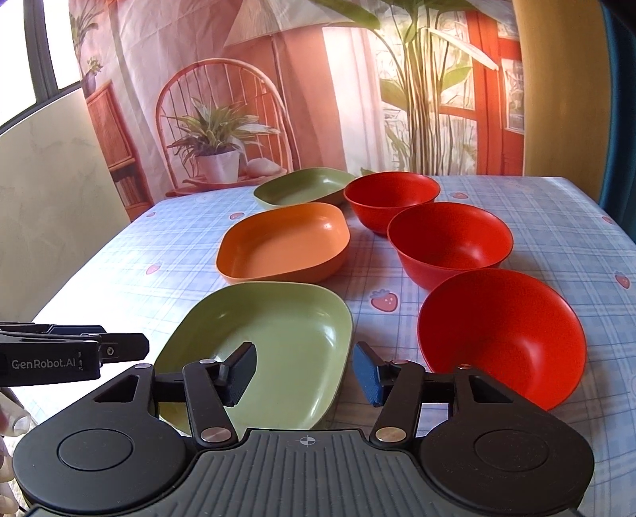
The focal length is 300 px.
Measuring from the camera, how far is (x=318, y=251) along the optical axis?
335 mm

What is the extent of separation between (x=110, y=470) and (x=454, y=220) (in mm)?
319

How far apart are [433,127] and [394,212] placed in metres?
0.347

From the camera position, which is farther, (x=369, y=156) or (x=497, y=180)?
(x=369, y=156)

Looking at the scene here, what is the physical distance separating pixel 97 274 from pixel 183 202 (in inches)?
10.23

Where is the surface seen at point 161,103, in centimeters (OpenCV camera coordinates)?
(-39.7, -46.9, 63.2)

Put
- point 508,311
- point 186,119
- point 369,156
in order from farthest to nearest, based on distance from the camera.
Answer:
point 186,119
point 369,156
point 508,311

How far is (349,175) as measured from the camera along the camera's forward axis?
17.49 inches

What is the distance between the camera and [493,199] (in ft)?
1.218

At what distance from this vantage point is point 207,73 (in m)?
0.549

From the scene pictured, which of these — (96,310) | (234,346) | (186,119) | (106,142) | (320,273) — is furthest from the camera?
(106,142)

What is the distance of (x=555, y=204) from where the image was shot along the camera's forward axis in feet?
1.088

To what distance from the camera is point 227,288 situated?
263mm

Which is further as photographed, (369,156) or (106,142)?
(106,142)

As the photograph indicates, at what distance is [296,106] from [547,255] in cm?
54.7

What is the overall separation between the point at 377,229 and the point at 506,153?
38.5 centimetres

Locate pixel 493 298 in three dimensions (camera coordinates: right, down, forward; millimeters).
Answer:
(137, 16, 189)

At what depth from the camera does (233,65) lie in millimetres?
524

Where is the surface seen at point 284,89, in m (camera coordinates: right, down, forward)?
(-0.049, -0.399, 0.541)

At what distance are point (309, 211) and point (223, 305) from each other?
17.4 centimetres

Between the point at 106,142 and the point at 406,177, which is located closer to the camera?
the point at 406,177

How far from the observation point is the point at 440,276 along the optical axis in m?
0.209

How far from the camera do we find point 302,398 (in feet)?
0.648
